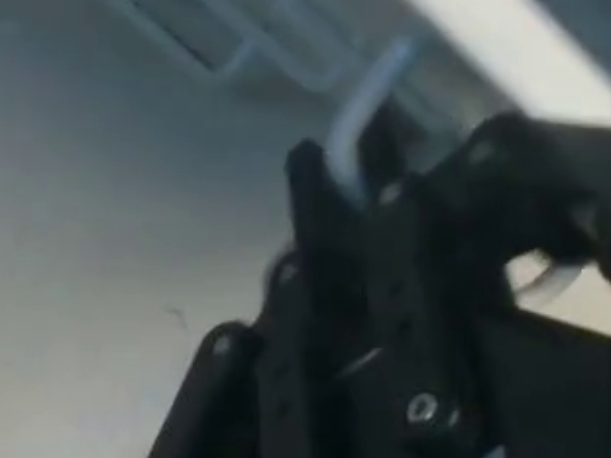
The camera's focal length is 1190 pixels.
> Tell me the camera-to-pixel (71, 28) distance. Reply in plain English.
The camera is 48.2cm from pixel (71, 28).
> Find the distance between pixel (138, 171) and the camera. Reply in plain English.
The depth is 50.8cm.
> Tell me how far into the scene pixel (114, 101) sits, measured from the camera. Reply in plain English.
Around 49.7cm.
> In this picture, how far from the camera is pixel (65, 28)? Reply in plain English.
It's about 48.2cm away.
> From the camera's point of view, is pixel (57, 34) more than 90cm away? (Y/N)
N
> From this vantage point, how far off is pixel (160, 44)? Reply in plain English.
Close to 49.7cm.
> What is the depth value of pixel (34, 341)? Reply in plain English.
Close to 50.8cm.
